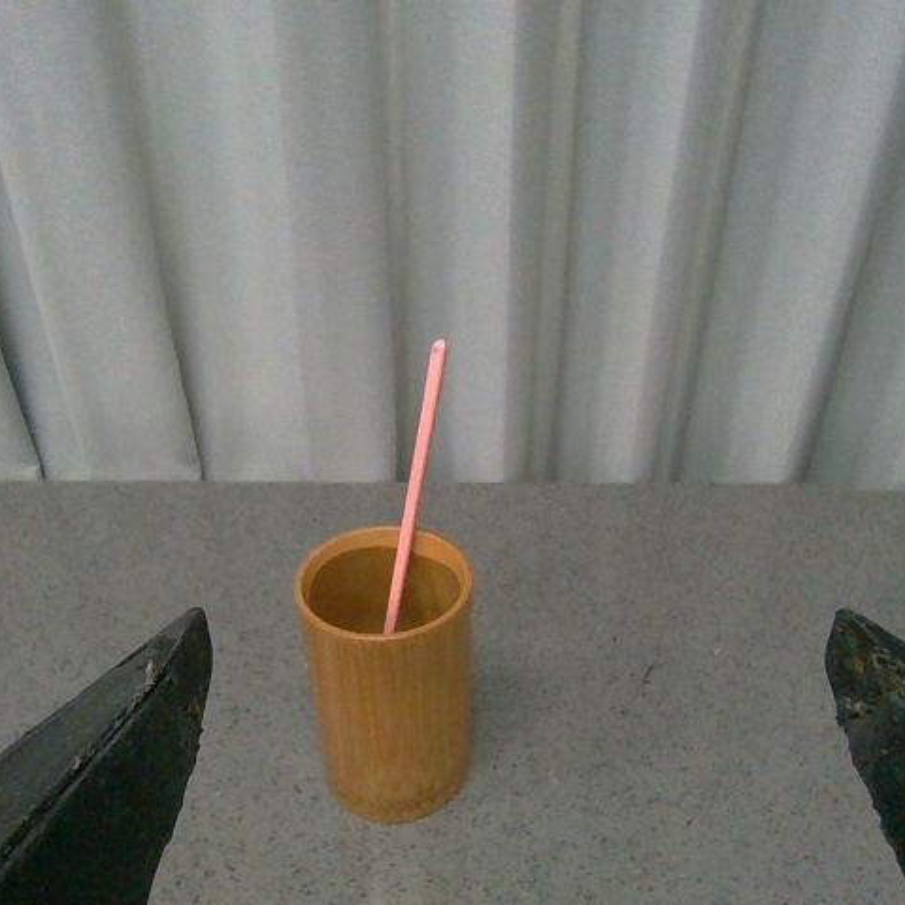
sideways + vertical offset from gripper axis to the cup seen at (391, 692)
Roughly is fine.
3 cm to the left / 18 cm down
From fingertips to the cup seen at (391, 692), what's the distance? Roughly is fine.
24 cm
